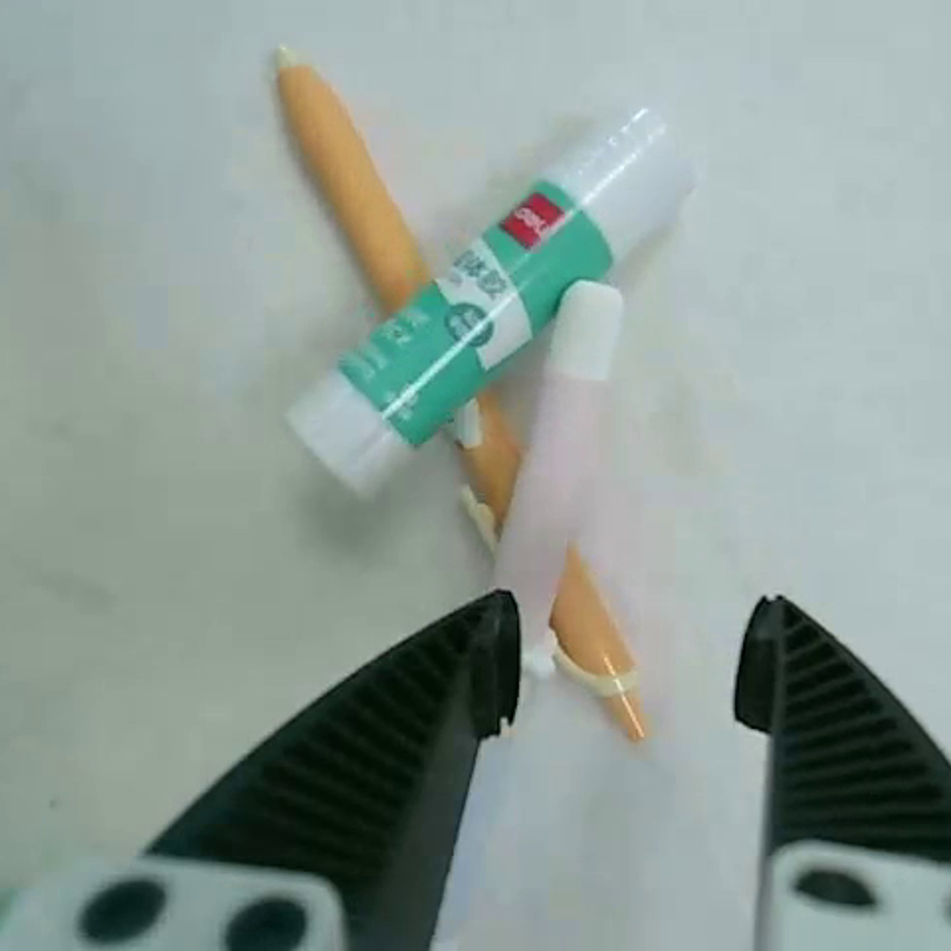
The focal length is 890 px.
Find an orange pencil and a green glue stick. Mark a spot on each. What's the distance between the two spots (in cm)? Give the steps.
Orange pencil: at (331, 143), depth ~ 16.3 cm
Green glue stick: at (393, 391), depth ~ 14.7 cm
Difference across the image ~ 4.9 cm
Depth difference = 16.3 - 14.7 = 1.6 cm
Distance = sqrt(difference across the image**2 + depth difference**2) = sqrt(4.9**2 + 1.6**2) = 5.2 cm
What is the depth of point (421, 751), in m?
0.10
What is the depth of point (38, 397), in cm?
18.1
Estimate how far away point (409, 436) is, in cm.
15.1
